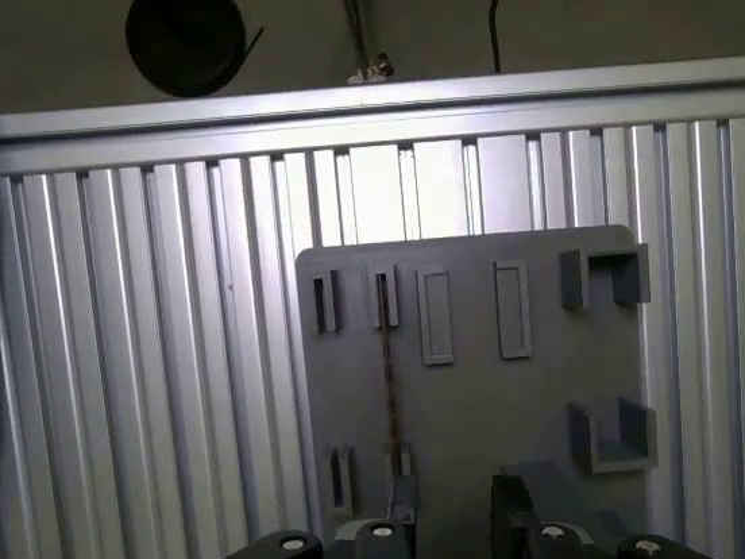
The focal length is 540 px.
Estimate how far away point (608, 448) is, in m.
0.320
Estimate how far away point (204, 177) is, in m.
0.324
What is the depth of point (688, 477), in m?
0.344
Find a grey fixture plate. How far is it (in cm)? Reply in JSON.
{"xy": [516, 350], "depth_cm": 31.9}
